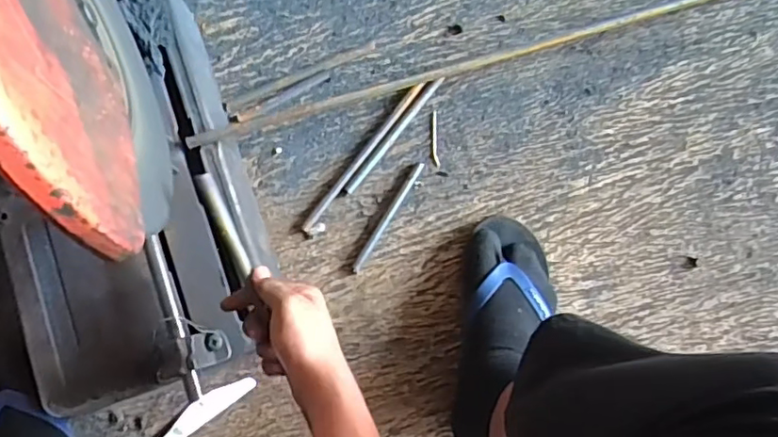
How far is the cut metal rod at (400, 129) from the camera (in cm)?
69.5
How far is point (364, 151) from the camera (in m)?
0.685
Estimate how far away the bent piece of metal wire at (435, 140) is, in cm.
69.8
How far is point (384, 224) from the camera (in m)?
0.672
